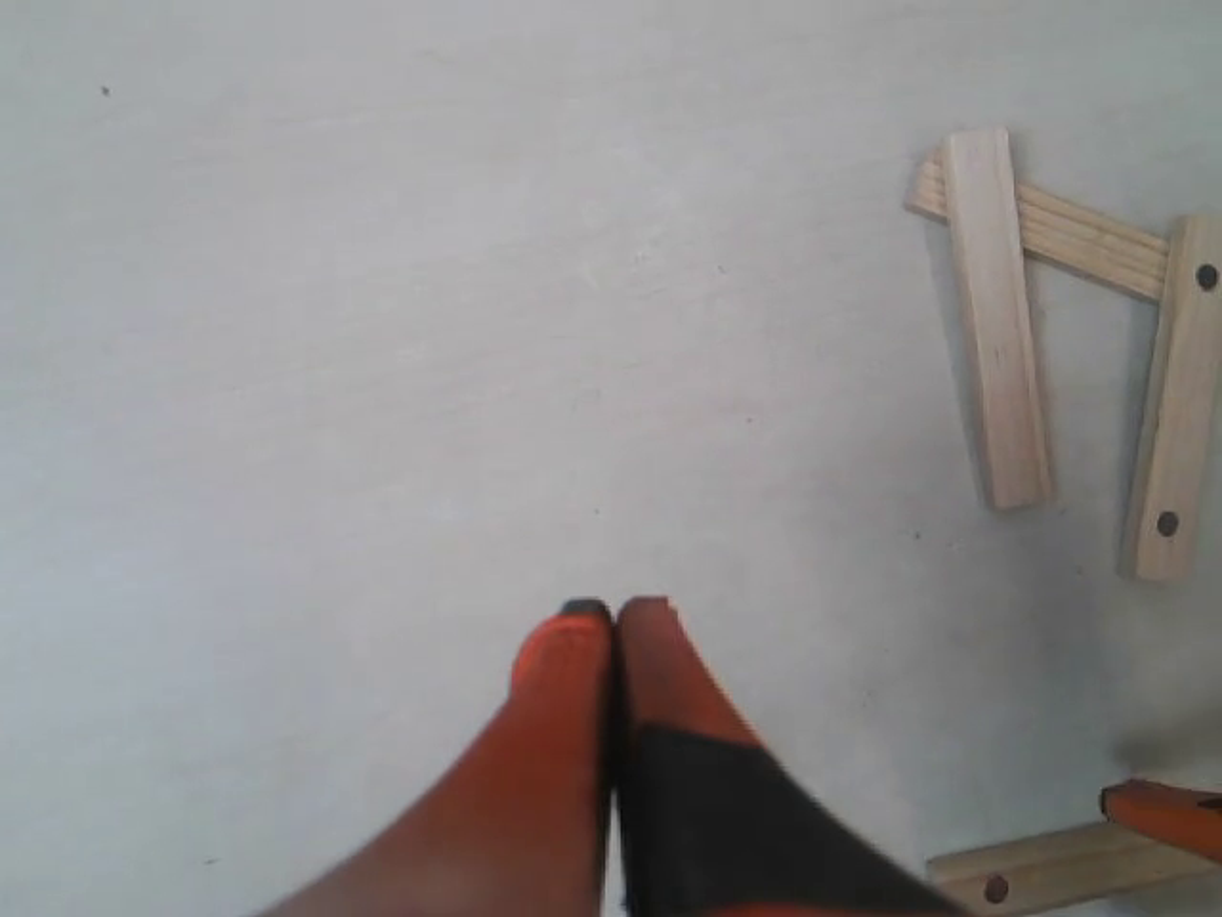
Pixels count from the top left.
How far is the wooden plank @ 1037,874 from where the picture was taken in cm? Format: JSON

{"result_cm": 26.8}

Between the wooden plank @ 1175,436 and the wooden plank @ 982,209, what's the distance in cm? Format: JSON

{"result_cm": 9.2}

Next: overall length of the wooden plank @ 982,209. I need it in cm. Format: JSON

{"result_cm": 11.1}

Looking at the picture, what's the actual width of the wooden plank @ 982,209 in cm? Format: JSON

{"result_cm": 1.9}

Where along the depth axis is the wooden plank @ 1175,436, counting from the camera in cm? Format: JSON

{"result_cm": 28.9}

